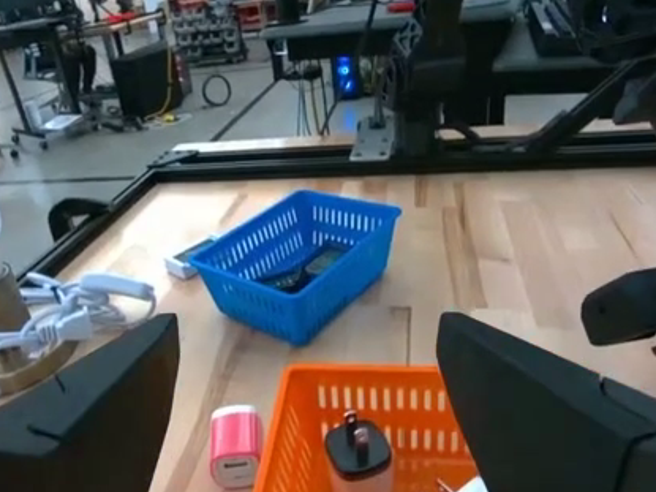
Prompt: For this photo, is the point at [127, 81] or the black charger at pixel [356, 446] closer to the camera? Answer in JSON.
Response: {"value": "black charger at pixel [356, 446]"}

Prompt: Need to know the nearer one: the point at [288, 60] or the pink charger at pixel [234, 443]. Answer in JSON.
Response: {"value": "pink charger at pixel [234, 443]"}

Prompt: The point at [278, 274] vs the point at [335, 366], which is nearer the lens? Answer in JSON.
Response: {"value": "point at [335, 366]"}

